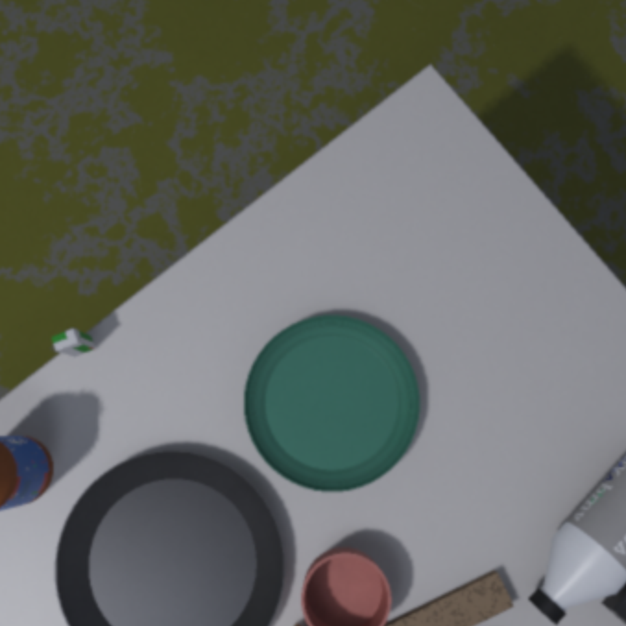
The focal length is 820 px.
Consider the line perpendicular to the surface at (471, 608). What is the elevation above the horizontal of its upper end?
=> 90°.
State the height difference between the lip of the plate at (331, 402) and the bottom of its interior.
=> 1.5 cm.
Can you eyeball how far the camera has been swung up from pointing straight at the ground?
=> 8°.
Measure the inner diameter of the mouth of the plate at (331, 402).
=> 15.2 cm.
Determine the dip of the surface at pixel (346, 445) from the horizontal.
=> 0°.
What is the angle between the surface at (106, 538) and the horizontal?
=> 0°.
